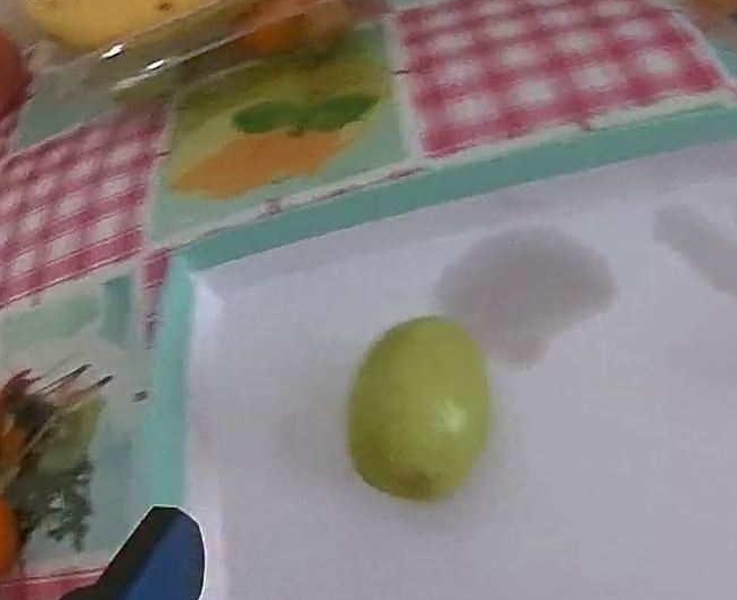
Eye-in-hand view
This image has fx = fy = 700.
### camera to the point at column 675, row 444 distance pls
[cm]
18.1 centimetres

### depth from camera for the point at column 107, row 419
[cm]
25.4 centimetres

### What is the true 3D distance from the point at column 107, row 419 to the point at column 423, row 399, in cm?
13.8 centimetres

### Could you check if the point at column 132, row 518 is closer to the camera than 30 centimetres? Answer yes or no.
Yes

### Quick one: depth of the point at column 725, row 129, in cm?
20.6 centimetres

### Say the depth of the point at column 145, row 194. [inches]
12.0 inches

